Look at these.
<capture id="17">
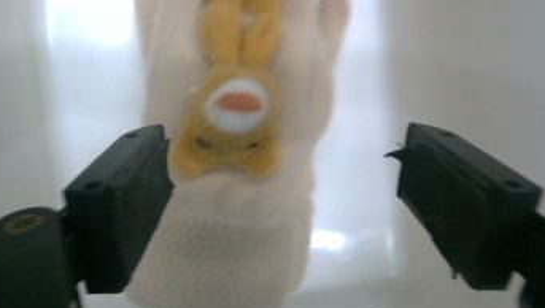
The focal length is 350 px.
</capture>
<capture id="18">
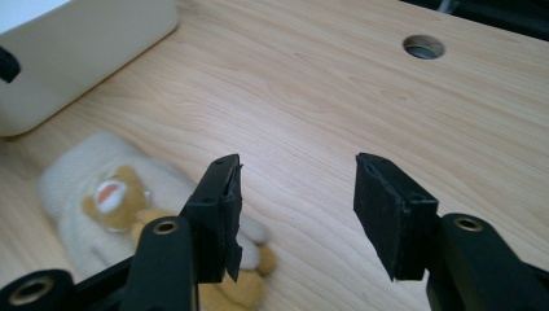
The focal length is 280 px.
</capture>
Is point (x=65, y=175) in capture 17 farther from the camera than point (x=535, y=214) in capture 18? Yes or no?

no

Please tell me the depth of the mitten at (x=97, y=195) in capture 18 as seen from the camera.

approximately 18.2 cm

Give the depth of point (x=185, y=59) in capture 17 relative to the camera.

approximately 14.0 cm

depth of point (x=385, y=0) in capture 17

approximately 20.1 cm

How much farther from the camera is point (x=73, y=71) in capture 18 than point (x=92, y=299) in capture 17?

12.9 cm

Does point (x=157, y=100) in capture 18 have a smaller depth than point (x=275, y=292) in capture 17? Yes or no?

no

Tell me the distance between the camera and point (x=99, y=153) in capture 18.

approximately 22.6 cm

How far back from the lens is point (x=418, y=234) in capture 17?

approximately 21.3 cm

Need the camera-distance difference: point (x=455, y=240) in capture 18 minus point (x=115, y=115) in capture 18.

approximately -24.4 cm

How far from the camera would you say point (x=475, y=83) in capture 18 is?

approximately 30.8 cm

